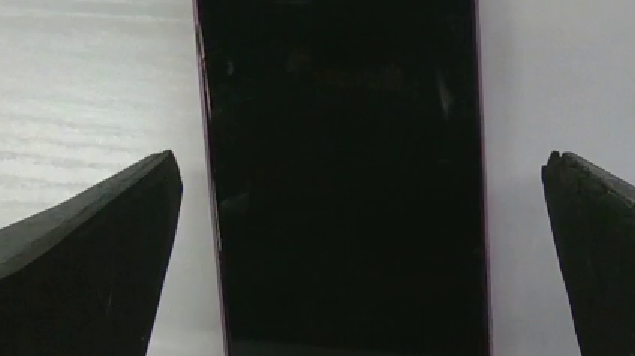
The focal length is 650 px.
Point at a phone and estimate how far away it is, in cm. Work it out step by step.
Location: (333, 8)
Endpoints: (212, 198), (483, 185)
Span in the image = sqrt((483 - 212)**2 + (198 - 185)**2) = 271 px
Real span ~ 7.0 cm
Distance = focal length * real span / span in the image = 650 * 7.0 / 271 = 16.8 cm
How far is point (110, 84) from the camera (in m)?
0.169
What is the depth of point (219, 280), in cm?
16.9
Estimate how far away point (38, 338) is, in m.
0.086
